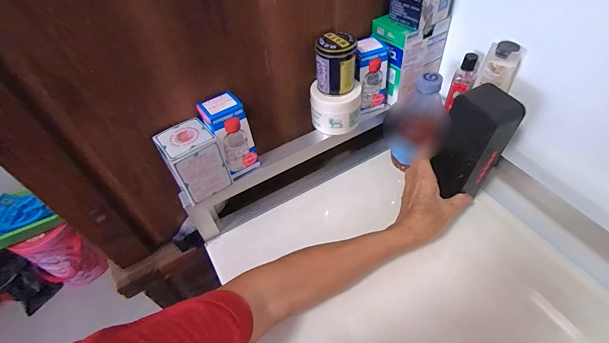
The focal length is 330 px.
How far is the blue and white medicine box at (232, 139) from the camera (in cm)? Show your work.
Edge pixels: (213, 97), (252, 169)
Real size ≈ 10.2 cm
Size in the image = sqrt((252 - 213)^2 + (169 - 97)^2) = 82 px
Depth = focal length * real size / size in the image = 330 * 10.2 / 82 = 41.0 cm
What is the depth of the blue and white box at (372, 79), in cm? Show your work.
Edge pixels: (372, 35), (369, 111)
Real size ≈ 10.8 cm
Size in the image = sqrt((372 - 369)^2 + (111 - 35)^2) = 76 px
Depth = focal length * real size / size in the image = 330 * 10.8 / 76 = 46.9 cm
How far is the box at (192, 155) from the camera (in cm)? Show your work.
Edge pixels: (176, 124), (215, 193)
Real size ≈ 9.5 cm
Size in the image = sqrt((215 - 176)^2 + (193 - 124)^2) = 79 px
Depth = focal length * real size / size in the image = 330 * 9.5 / 79 = 39.7 cm
